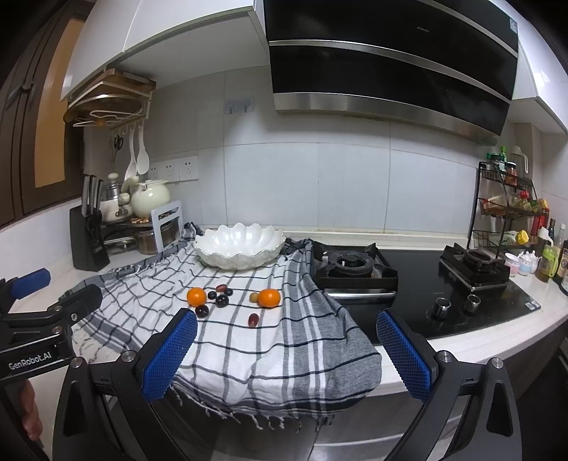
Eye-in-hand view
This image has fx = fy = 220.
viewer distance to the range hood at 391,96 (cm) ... 48.6
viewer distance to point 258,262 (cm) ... 57.2
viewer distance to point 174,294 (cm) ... 44.7
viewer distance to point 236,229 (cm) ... 77.0
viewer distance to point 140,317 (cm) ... 37.6
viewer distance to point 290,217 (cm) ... 78.4
